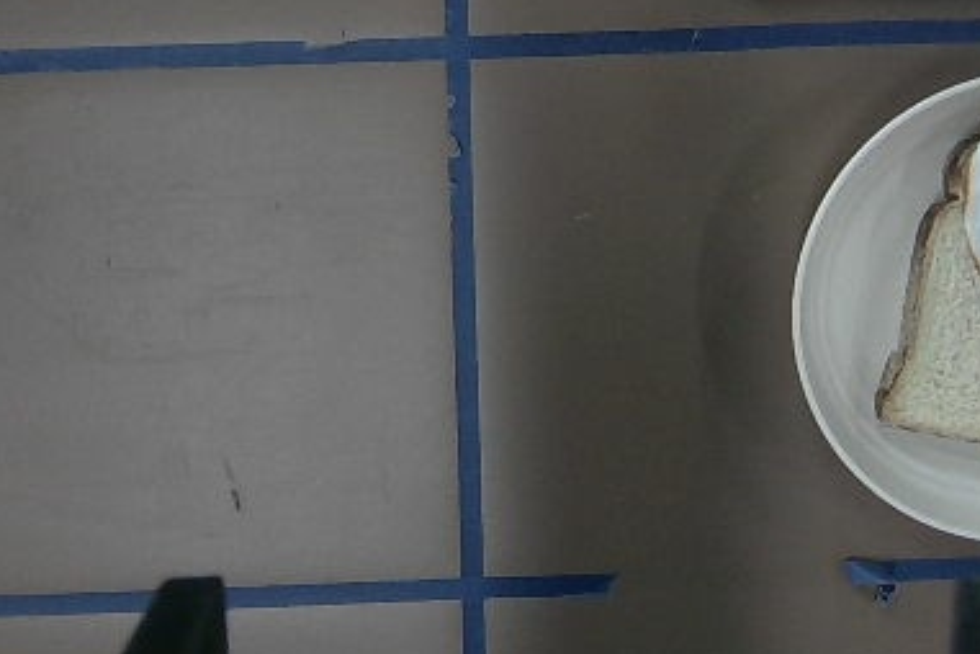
the plate at <970, 490> fingertip range:
41.7 centimeters
